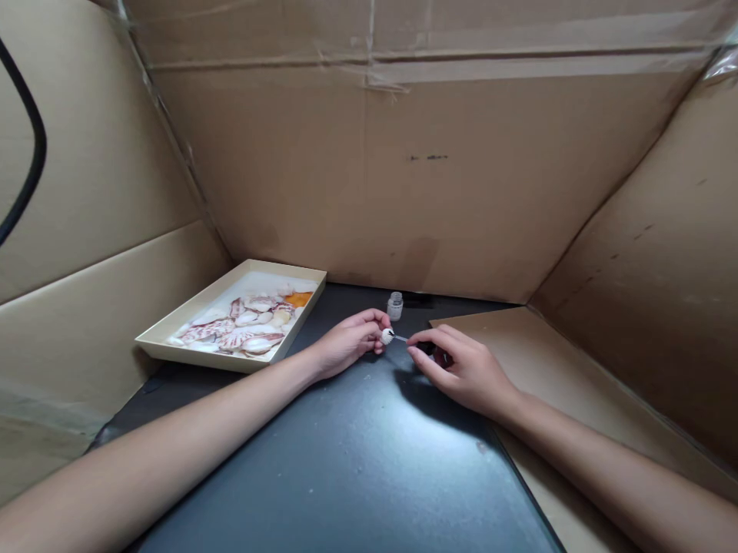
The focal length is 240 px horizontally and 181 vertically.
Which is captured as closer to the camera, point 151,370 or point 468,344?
point 468,344

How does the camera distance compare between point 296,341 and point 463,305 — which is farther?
point 463,305

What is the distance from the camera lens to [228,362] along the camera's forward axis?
285mm

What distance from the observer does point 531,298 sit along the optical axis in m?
0.423

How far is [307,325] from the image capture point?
15.95 inches

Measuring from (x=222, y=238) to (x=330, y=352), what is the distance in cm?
36.8

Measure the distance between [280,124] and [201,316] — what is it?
38.9cm

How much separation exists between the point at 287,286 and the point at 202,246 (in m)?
0.163

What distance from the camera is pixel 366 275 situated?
452mm

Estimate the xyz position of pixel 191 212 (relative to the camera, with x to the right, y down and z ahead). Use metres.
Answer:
(-0.272, -0.129, 0.367)

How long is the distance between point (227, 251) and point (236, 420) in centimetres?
38.0

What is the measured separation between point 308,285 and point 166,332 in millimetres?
233

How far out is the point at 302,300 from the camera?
42.6 centimetres

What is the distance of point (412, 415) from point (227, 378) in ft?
0.800

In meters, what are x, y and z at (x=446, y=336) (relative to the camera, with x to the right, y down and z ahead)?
(0.084, 0.087, 0.264)

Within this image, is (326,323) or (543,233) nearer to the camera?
(543,233)

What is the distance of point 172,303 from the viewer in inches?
12.99

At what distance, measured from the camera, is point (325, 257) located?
44.0 cm

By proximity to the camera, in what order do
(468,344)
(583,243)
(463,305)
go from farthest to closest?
1. (463,305)
2. (583,243)
3. (468,344)

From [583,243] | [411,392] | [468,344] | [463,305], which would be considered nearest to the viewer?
[468,344]

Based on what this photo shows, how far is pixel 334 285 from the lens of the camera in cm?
50.9

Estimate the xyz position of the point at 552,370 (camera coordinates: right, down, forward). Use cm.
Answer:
(23.9, 16.3, 32.0)

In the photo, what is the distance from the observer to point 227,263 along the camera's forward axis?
1.486 feet
